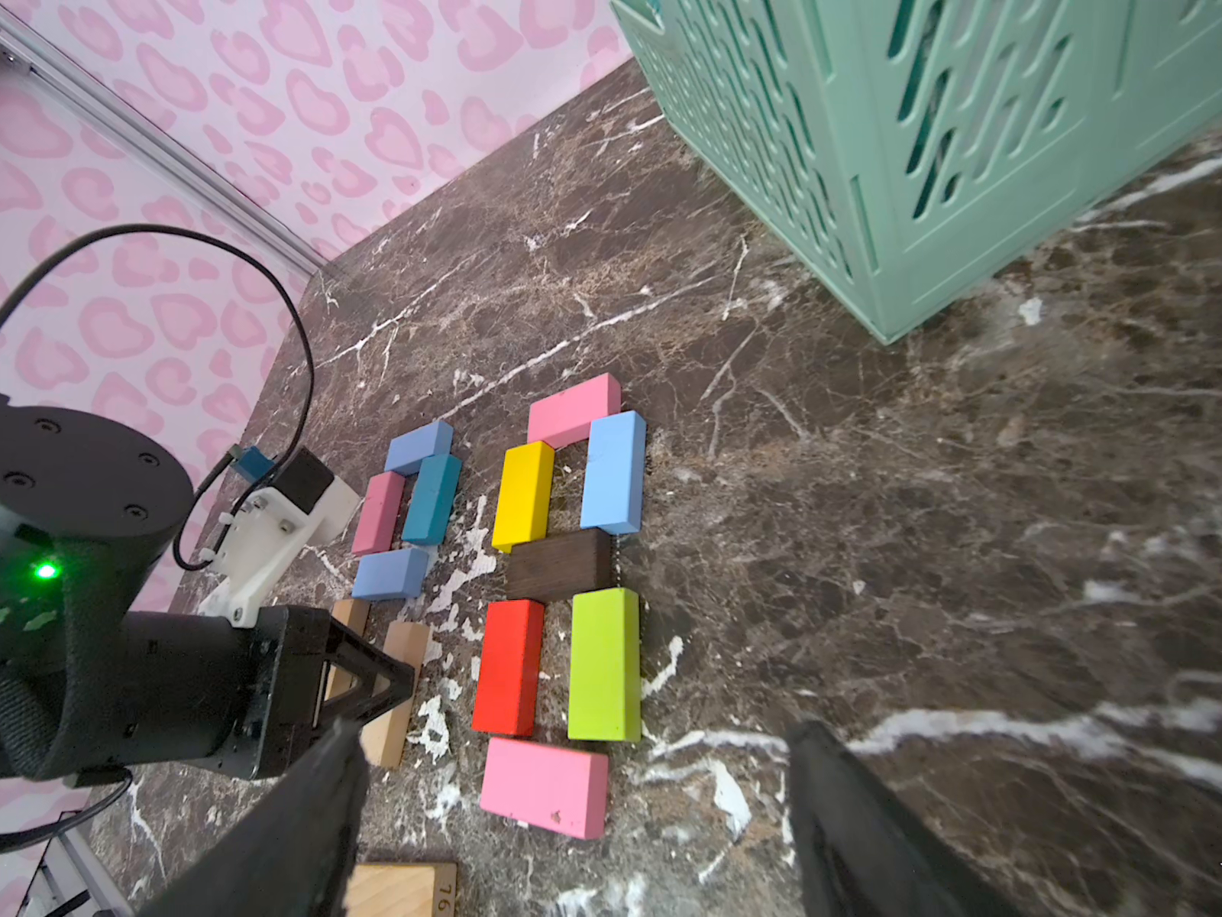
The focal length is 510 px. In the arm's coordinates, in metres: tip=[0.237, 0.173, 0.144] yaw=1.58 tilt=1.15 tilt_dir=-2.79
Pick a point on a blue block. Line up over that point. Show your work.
Blue block: pixel (417, 446)
Where the gripper would land: (794, 787)
Error right in the image ~ -0.230 m
Error up in the image ~ 0.214 m
Image right, in the arm's axes = (cos(yaw), sin(yaw)) = (cos(1.58), sin(1.58)) = (-0.009, 1.000)
Image up, in the arm's axes = (-sin(yaw), cos(yaw)) = (-1.000, -0.009)
Move = error right * image right + error up * image up = -0.230 * (-0.009, 1.000) + 0.214 * (-1.000, -0.009) = (-0.212, -0.232) m
Goal = tip + move = (0.237, 0.173) + (-0.212, -0.232) = (0.025, -0.059) m
Length of the move = sqrt((-0.212)**2 + (-0.232)**2) = 0.314 m
Lined up to begin with (within 0.02 m)? 0.314 >= 0.02, so no
